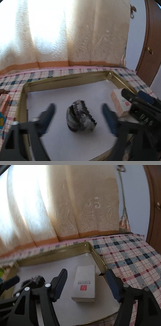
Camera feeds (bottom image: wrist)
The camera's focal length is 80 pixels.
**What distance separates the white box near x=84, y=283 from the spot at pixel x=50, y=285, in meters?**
0.071 m.

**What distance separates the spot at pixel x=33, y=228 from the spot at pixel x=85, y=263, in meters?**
0.301 m.

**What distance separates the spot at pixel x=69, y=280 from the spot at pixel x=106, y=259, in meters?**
0.125 m.

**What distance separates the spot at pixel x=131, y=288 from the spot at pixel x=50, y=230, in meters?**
0.359 m.

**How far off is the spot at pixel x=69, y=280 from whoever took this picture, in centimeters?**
16.8 cm.

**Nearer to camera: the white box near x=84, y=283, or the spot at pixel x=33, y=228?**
The white box near x=84, y=283.

